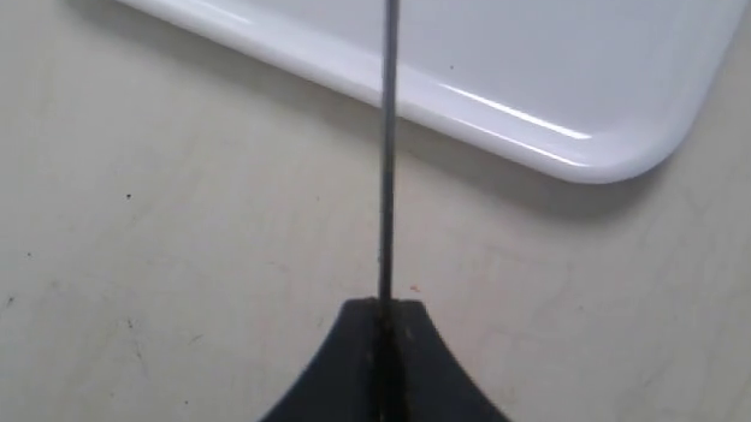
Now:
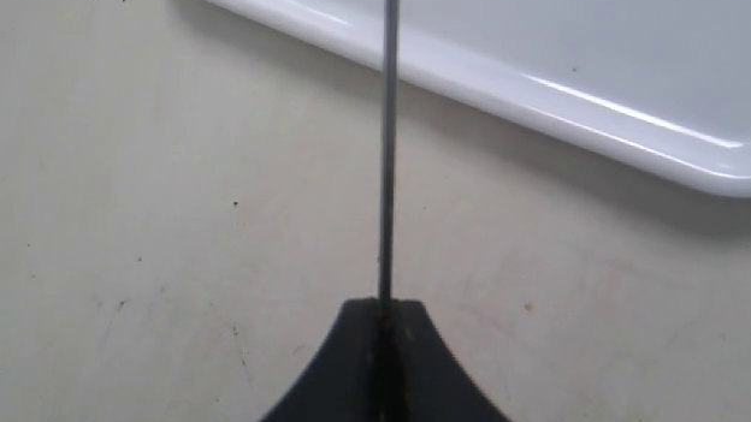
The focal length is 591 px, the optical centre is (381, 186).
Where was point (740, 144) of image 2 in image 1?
[590, 136]
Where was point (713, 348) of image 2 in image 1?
[573, 319]
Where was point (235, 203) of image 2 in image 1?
[128, 196]
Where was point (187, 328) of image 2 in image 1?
[79, 325]
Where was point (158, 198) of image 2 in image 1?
[46, 193]
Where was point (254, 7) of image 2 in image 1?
out of view
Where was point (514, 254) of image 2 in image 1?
[402, 240]
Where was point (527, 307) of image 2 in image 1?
[413, 288]
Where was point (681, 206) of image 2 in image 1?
[546, 193]
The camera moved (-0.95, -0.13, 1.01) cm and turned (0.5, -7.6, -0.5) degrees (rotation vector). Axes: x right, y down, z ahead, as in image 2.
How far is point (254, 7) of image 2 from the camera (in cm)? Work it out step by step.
Same point in image 1: out of view, so can't triangulate
Depth ≈ 24.0 cm
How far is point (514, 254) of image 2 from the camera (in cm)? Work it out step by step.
Same point in image 1: (402, 240)
Lens distortion: small
With the camera's turn undone = (402, 240) rotated by (-0.5, 7.6, 0.5) degrees = (481, 247)
Parallax in x = 481 - 514 = -33 px
Pixels from centre = 481 - 381 = 100 px
Depth = (focal length · move right - pixels from centre · move ahead) / parallax = (591 · (-0.95) - 100 · 1.01) / (-33) = (-561.45 - 101) / (-33) = -662.45 / (-33) = 20.1 cm
